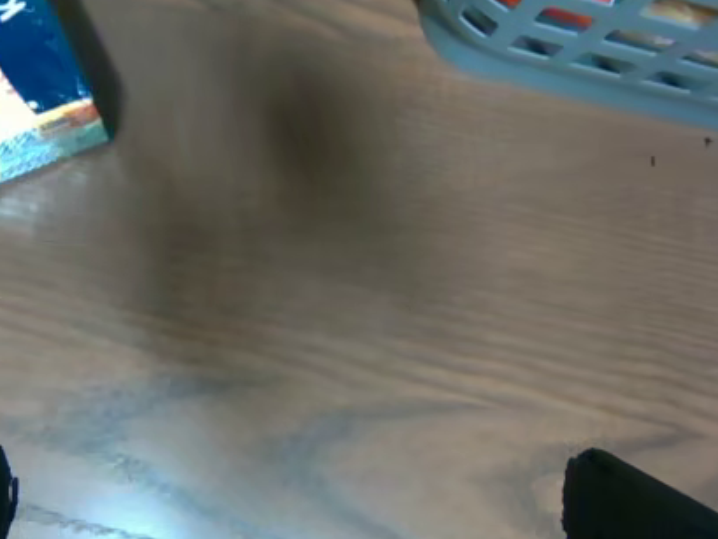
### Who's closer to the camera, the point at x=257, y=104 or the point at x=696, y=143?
the point at x=257, y=104

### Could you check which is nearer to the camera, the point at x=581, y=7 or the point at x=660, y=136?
the point at x=581, y=7

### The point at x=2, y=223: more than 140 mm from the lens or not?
yes

